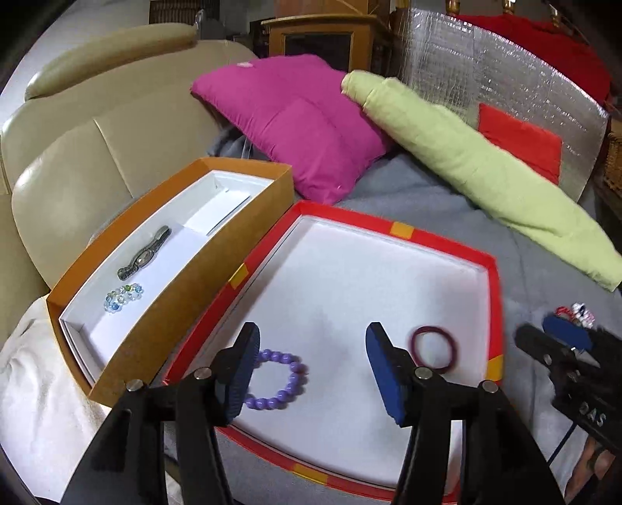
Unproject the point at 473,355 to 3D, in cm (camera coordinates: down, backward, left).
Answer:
(8.8, -18.3, -16.1)

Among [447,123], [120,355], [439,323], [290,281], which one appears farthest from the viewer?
[447,123]

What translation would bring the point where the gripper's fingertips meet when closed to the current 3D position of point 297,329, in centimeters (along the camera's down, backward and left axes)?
(2.3, -8.3, 1.2)

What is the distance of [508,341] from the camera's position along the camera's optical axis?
197 millimetres

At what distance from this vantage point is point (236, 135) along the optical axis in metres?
0.43

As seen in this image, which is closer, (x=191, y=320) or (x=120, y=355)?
(x=120, y=355)

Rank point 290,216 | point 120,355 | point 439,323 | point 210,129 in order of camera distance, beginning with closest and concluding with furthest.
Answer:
point 120,355, point 439,323, point 290,216, point 210,129

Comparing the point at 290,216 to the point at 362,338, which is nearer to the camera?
the point at 362,338

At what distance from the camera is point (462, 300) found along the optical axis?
0.738 ft

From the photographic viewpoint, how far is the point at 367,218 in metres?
0.28

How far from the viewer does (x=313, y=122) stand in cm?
34.3

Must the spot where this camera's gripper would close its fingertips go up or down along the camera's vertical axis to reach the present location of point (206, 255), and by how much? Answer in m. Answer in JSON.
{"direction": "up", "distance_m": 0.046}

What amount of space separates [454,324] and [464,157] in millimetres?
319

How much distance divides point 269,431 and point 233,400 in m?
0.12

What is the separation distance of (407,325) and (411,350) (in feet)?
0.09

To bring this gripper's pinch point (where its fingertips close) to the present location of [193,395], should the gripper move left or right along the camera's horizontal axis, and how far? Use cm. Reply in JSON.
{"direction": "left", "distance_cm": 3.8}

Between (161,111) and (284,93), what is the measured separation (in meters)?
0.25

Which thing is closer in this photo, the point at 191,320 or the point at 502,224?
the point at 191,320

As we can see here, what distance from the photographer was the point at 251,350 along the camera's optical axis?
0.10 metres

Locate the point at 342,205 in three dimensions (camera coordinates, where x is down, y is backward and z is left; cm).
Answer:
(-8.8, -33.5, -4.6)

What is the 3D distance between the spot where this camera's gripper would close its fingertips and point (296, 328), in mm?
88

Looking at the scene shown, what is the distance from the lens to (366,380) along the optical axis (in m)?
0.18

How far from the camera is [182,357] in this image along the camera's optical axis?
6.92 inches

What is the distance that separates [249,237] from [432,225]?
0.871 ft

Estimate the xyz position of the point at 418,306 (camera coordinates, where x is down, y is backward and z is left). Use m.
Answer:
(0.041, -0.223, -0.110)

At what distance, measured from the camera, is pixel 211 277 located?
0.757ft

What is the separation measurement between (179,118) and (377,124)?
39.5 centimetres
